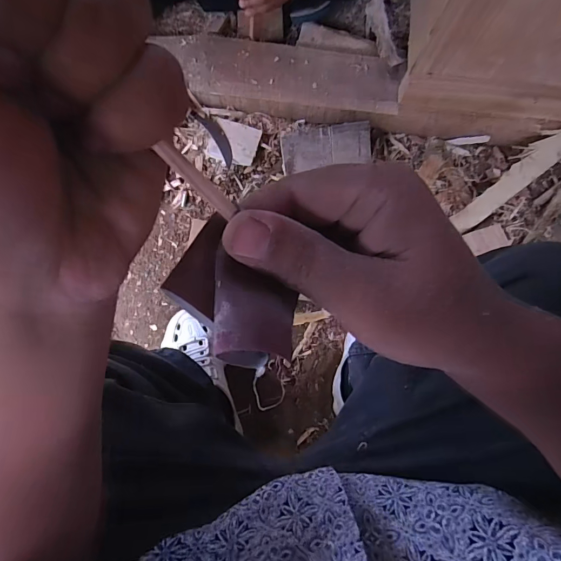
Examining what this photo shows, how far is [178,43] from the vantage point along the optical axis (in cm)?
74.6

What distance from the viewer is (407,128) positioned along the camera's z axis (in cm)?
75.0

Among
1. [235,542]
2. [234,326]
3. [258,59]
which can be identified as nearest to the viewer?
[234,326]

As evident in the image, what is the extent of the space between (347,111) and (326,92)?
5.3 centimetres

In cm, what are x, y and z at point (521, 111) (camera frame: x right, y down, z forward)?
(44.4, -31.2, 70.4)

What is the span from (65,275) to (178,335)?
576mm

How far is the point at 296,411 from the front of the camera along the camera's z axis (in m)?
0.696

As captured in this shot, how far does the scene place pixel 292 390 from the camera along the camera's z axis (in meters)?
0.697

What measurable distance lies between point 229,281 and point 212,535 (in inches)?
9.43

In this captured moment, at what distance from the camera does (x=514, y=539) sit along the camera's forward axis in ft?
0.714

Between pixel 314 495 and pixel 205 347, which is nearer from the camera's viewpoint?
pixel 314 495

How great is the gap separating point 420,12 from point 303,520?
2.411 ft

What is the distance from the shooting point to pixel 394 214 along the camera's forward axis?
0.468 feet

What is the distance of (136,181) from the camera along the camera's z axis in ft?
0.428

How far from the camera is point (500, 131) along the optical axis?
740 mm

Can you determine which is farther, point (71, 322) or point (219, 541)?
point (219, 541)

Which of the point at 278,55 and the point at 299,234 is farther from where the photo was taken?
the point at 278,55

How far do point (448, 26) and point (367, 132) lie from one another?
21.0 centimetres

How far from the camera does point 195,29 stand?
2.678 ft

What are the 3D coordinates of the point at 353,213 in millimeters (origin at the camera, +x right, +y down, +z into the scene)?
(28, -26, 146)

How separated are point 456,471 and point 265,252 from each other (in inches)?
10.71

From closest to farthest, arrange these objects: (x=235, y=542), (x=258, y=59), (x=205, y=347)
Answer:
(x=235, y=542) → (x=205, y=347) → (x=258, y=59)

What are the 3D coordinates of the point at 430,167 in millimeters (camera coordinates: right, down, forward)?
(297, -225, 761)
